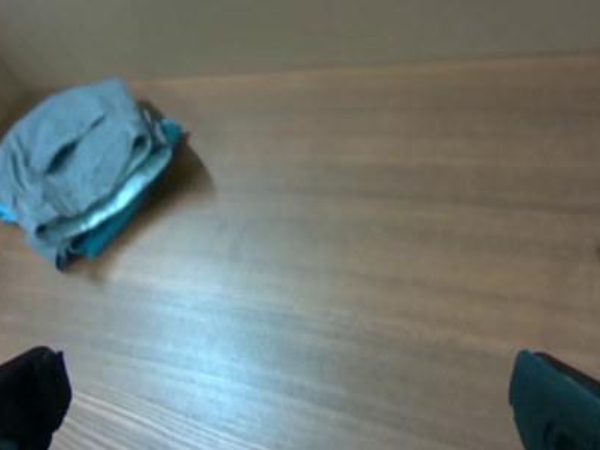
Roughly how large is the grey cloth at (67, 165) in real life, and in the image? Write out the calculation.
True size ≈ 20.9 cm
Edge pixels: (14, 212), (137, 106)
Apparent size = √((137 - 14)² + (212 - 106)²) = 162 px
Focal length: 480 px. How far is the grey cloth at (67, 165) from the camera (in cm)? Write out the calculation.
Depth = focal length × true size / apparent size = 480 × 20.9 / 162 = 61.9 cm
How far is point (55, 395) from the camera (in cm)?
9.4
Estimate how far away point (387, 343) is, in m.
0.448
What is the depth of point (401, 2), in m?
0.590
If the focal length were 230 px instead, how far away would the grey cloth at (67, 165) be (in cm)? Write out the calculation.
Depth = focal length × true size / apparent size = 230 × 20.9 / 162 = 29.7 cm
